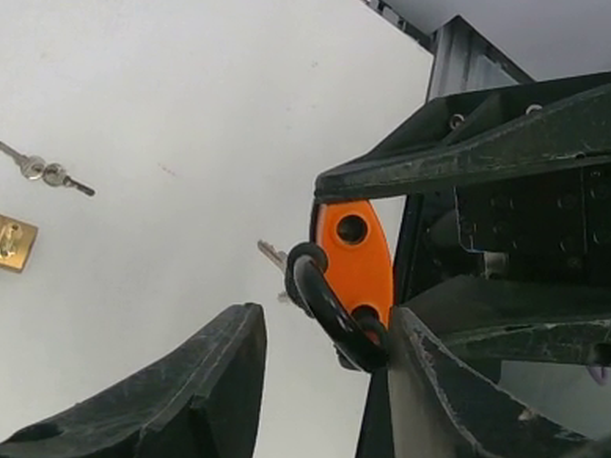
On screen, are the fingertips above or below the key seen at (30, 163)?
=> below
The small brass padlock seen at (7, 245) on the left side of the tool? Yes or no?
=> yes
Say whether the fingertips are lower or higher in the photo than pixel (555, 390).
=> higher
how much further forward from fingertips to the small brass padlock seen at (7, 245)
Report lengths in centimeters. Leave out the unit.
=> 14.8
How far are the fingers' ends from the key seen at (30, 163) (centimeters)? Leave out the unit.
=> 32.6
